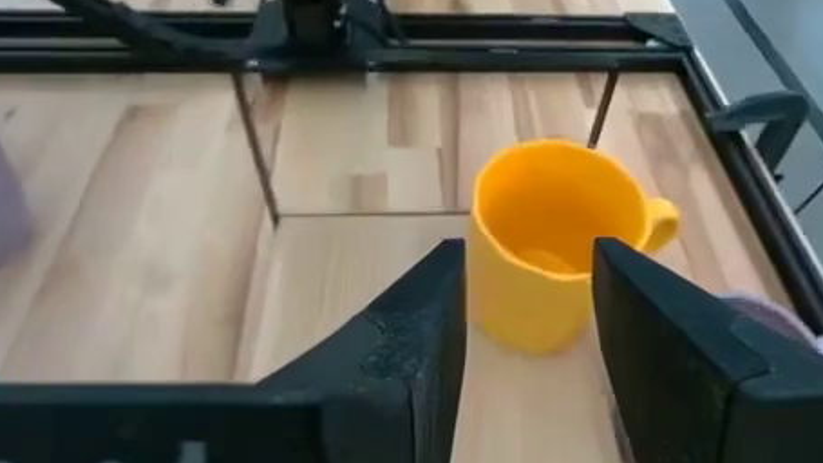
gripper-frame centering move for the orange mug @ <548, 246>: Right by 0.031 m and down by 0.123 m.
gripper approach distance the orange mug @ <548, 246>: 0.227 m.
